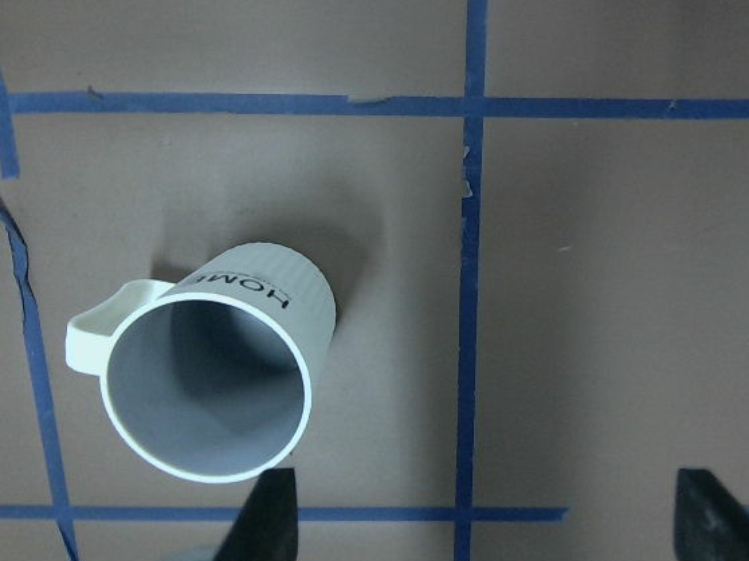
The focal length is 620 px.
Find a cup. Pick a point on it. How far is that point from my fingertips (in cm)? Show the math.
Where the fingertips would meet: at (481, 484), depth ≈ 16.0 cm
Cup: at (207, 360), depth ≈ 32.9 cm
Forward = object depth − fingertip depth = 32.9 − 16.0 = 16.9 cm
Right of the fingertips ≈ -13.2 cm
Down from the fingertips ≈ -0.5 cm
Total distance = √(forward² + right² + down²) = √(16.9² + (-13.2)² + (-0.5)²) = 21.4 cm
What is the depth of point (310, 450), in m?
0.365
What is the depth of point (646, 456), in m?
0.368
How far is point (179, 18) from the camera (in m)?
0.303
